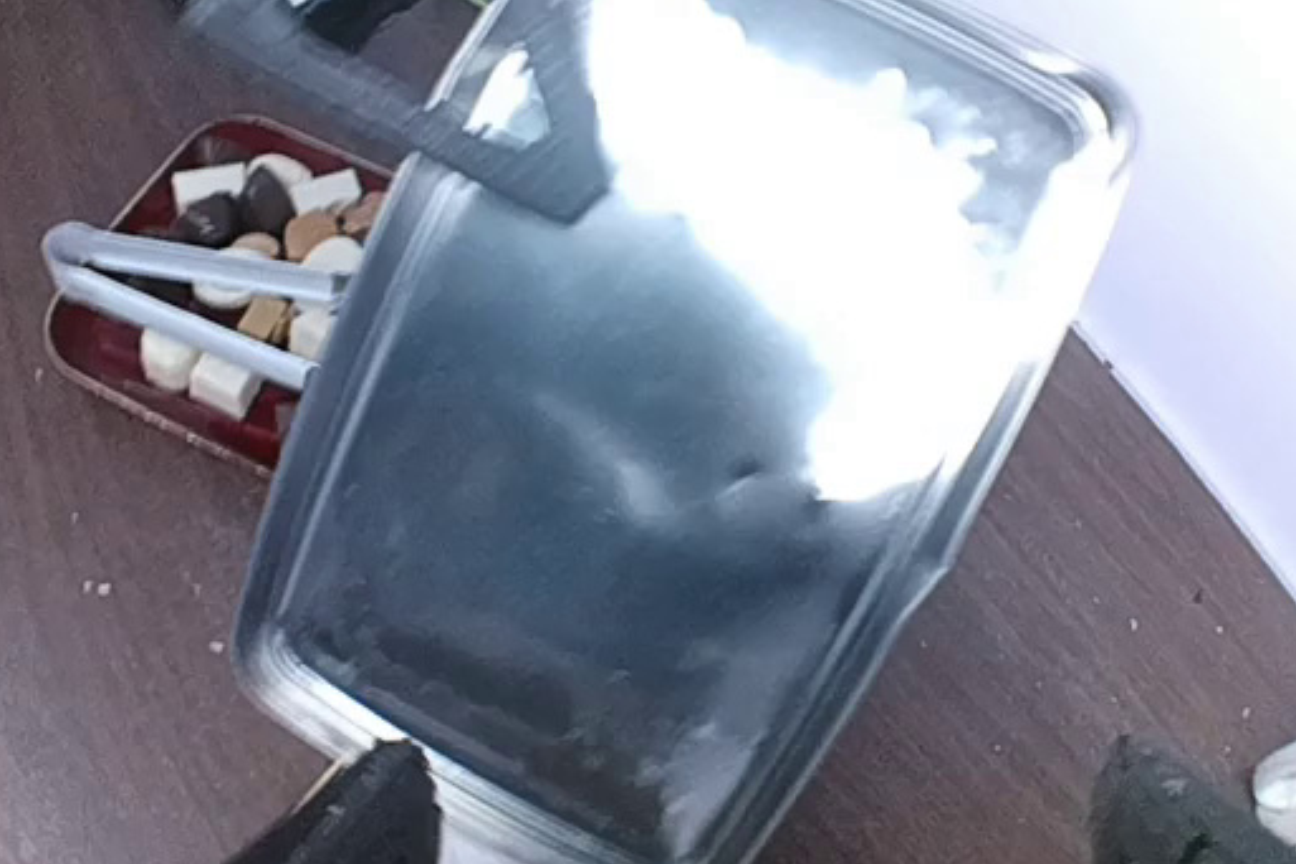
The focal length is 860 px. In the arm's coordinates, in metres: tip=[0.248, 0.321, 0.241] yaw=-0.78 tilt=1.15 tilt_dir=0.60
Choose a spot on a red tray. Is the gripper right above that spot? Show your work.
Red tray: at (92, 347)
Going straight down, the gripper lands at: (593, 851)
Offset right in the picture ≈ -0.213 m
Offset up in the picture ≈ 0.165 m
Picture right, in the arm's axes = (cos(yaw), sin(yaw)) = (cos(-0.78), sin(-0.78)) = (0.711, -0.703)
Picture up, in the arm's axes = (-sin(yaw), cos(yaw)) = (0.703, 0.711)
Move = offset right * picture right + offset up * picture up = -0.213 * (0.711, -0.703) + 0.165 * (0.703, 0.711) = (-0.035, 0.267) m
New position = tip + move = (0.248, 0.321) + (-0.035, 0.267) = (0.213, 0.588) m
Length of the move = sqrt((-0.035)^2 + 0.267^2) = 0.269 m
Lined up (within 0.02 m)? 0.269 >= 0.02, so no
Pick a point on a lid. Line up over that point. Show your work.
Lid: at (630, 478)
Going straight down, the gripper lands at: (593, 851)
Offset right in the picture ≈ -0.010 m (measured parallel to the ground, though from here the point appears right of the landing spot)
Offset up in the picture ≈ 0.064 m
Picture right, in the arm's axes = (cos(yaw), sin(yaw)) = (cos(-0.78), sin(-0.78)) = (0.711, -0.703)
Picture up, in the arm's axes = (-sin(yaw), cos(yaw)) = (0.703, 0.711)
Move = offset right * picture right + offset up * picture up = -0.010 * (0.711, -0.703) + 0.064 * (0.703, 0.711) = (0.038, 0.053) m
New position = tip + move = (0.248, 0.321) + (0.038, 0.053) = (0.286, 0.374) m
Length of the move = sqrt(0.038^2 + 0.053^2) = 0.065 m
Lined up to begin with (within 0.02 m)? 0.065 >= 0.02, so no
